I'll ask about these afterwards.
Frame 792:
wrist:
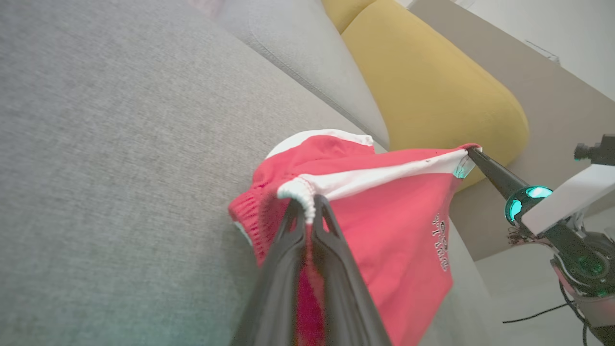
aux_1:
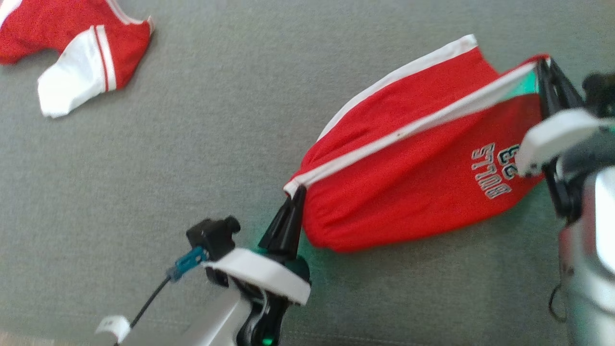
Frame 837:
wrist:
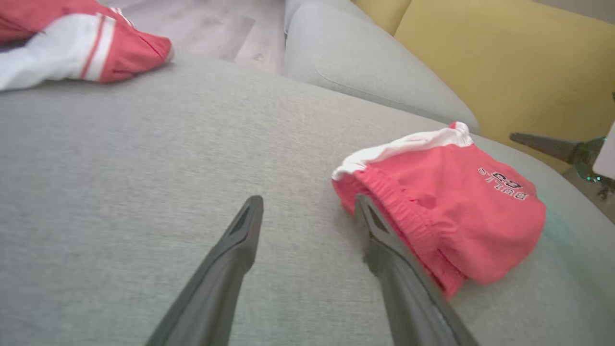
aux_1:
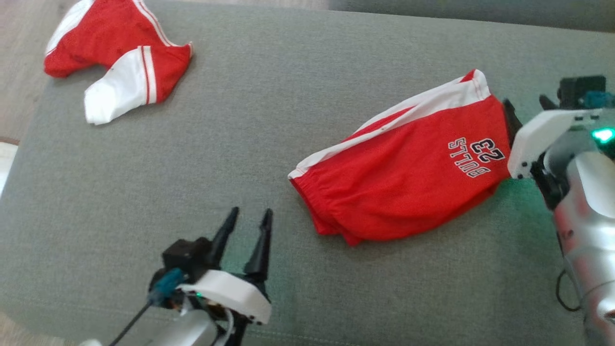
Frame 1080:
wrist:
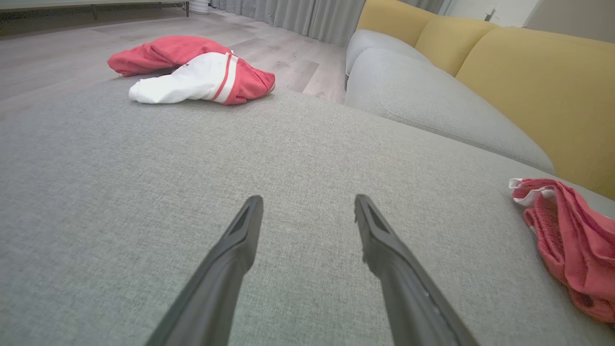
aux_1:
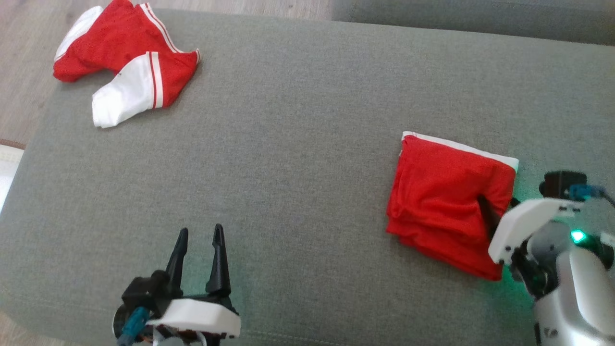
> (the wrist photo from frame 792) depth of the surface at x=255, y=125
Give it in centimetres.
20.3
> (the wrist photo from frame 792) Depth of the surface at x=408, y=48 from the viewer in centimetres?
93.1
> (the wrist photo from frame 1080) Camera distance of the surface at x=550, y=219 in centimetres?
21.9
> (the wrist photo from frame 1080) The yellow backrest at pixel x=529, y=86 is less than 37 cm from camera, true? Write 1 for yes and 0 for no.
0
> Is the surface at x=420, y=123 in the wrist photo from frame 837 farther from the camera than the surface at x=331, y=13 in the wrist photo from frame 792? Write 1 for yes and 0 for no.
0
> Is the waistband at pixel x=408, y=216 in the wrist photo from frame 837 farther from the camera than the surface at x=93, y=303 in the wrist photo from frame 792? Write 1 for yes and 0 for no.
1
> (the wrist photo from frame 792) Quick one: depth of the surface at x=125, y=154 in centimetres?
11.8
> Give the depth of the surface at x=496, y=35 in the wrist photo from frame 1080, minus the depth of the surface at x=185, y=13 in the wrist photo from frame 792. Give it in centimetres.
92.2
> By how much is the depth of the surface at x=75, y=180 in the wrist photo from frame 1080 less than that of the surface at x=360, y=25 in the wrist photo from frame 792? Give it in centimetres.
113.5
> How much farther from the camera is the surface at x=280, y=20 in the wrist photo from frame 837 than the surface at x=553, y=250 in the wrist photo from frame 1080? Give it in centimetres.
200.3
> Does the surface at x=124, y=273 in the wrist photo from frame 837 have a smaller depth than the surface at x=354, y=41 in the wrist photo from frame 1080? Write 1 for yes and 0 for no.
1
